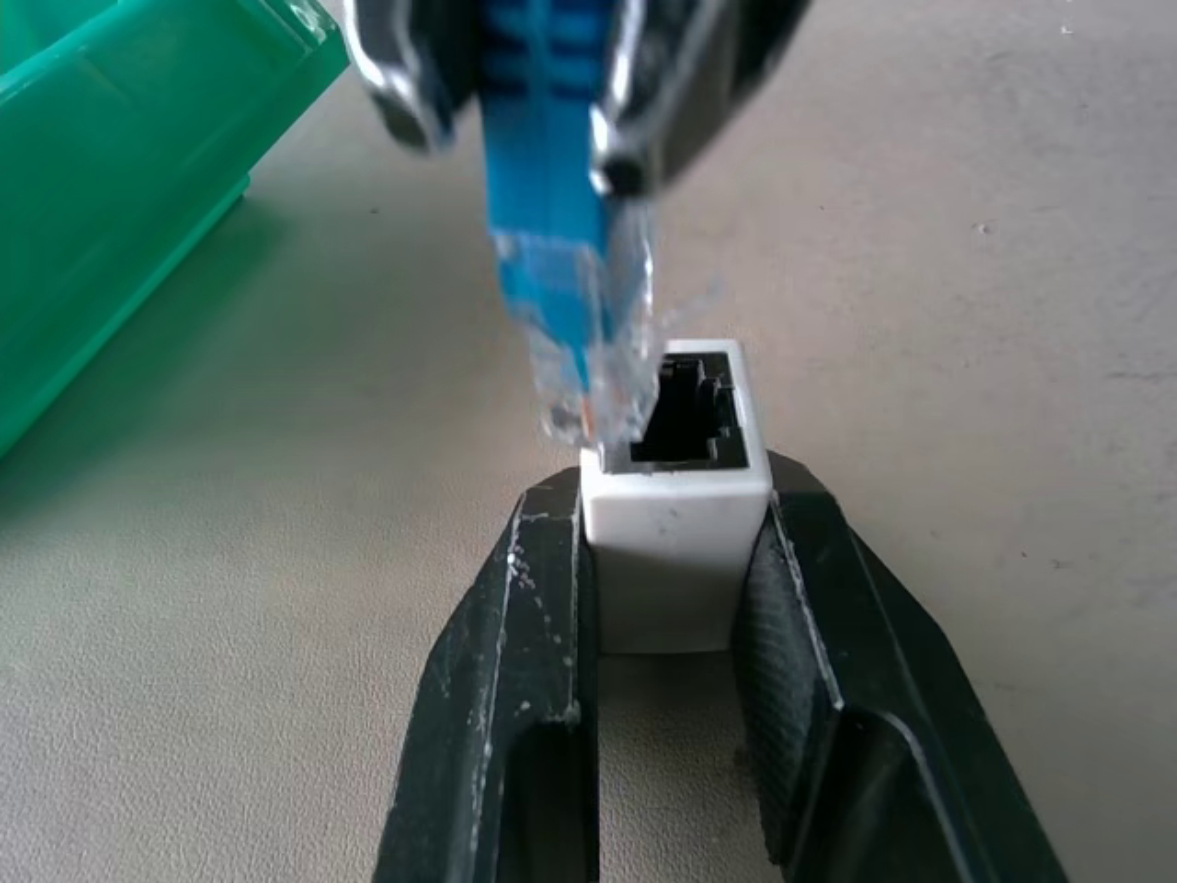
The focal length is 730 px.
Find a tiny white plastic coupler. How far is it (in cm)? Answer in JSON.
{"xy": [664, 493], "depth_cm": 7.0}
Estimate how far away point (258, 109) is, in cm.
12.6
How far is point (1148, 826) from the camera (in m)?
0.075
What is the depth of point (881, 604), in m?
0.064
